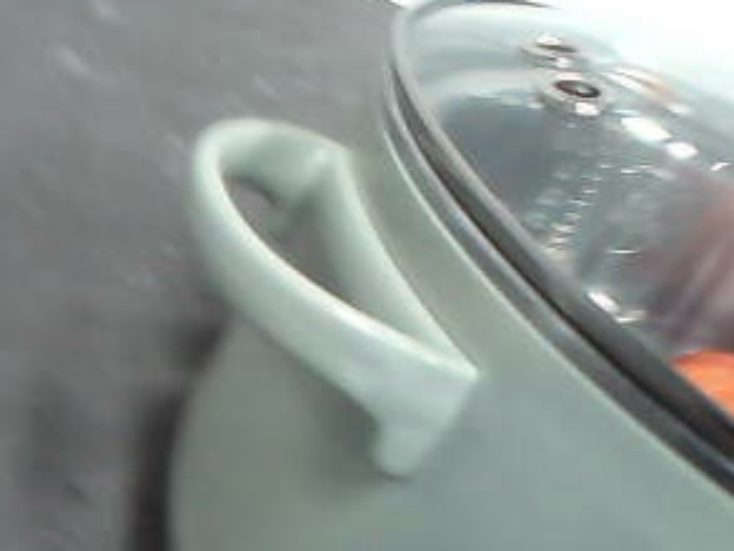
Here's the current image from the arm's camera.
camera-to-pixel (569, 63) distance (mm): 314
pixel (329, 489) depth value (mm): 209
the steamer seen at (489, 522) z-depth (mm): 181
